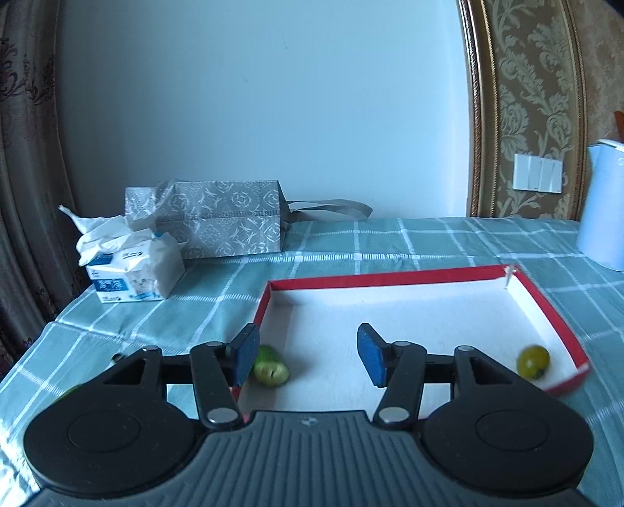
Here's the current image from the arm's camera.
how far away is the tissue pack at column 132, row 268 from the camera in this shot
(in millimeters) Around 349 millimeters.
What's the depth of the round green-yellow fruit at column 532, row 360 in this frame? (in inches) Around 7.4 inches.
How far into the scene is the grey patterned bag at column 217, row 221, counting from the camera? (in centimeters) Around 46.7 centimeters.
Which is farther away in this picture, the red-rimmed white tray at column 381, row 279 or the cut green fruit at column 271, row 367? The red-rimmed white tray.
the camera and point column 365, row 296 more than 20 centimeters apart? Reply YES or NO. YES.
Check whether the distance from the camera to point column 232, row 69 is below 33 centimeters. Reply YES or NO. NO.
